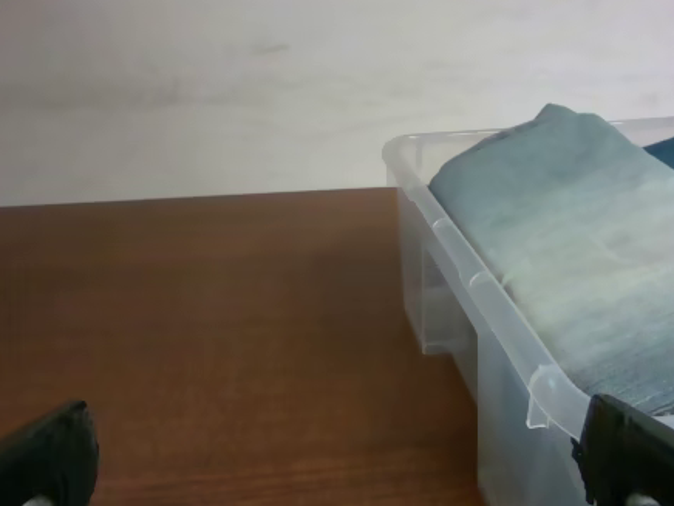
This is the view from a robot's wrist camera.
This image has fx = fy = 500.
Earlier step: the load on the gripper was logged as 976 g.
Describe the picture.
A clear plastic bin holding folded blue-grey fabric sits on a brown wooden surface against a pale wall, with dark gripper fingers at the lower corners.

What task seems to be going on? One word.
Packing

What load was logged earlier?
The logged load was 976 g.

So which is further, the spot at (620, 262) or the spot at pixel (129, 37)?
The spot at pixel (129, 37)

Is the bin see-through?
Yes, it's translucent plastic.

